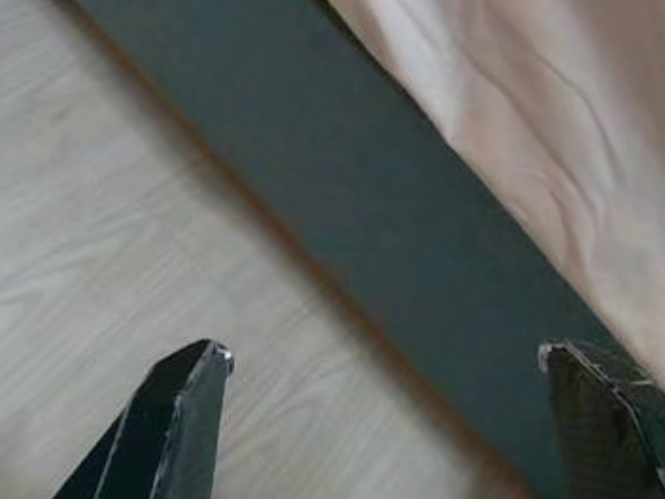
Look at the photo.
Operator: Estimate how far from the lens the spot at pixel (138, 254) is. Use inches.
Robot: Looks like 22.5 inches.
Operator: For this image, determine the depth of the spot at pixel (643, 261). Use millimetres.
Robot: 380 millimetres, roughly.
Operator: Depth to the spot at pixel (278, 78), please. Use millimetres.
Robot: It's about 479 millimetres away.
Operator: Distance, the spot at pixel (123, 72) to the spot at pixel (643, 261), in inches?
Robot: It comes to 17.4 inches.
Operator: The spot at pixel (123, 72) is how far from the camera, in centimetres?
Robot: Depth: 63.7 centimetres.
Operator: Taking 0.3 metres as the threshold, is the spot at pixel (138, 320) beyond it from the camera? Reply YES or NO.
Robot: YES.
